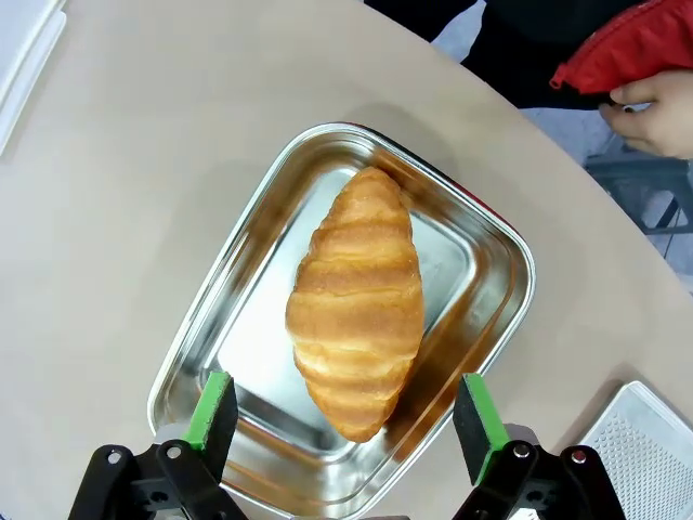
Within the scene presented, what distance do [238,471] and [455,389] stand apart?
12.4 centimetres

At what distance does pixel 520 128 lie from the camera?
0.659 ft

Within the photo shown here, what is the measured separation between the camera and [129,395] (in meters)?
0.226

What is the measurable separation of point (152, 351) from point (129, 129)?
136 millimetres

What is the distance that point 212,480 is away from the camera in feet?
0.266

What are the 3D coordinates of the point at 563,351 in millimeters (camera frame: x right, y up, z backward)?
(141, -54, -226)

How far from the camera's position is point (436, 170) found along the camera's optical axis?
15.1 cm

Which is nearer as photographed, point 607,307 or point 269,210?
point 269,210

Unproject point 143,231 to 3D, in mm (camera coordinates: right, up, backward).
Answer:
(-120, 22, -208)

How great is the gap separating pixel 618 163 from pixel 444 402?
3.633ft

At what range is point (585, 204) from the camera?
0.688ft

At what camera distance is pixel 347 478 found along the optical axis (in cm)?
20.5

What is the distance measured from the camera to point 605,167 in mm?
971

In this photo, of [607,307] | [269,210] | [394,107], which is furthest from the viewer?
[607,307]

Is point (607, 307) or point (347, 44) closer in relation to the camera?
point (347, 44)

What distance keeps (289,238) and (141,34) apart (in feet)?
0.529

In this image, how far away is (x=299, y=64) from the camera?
7.61 inches

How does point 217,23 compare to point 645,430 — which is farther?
point 645,430

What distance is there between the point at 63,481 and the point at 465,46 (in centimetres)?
119.3

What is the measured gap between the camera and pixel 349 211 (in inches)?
7.19

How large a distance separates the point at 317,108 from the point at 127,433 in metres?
0.250

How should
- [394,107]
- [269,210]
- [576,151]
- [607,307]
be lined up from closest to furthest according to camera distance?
[269,210] < [394,107] < [607,307] < [576,151]

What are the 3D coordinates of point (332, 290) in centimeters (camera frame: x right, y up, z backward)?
(-0.7, -1.0, -17.4)
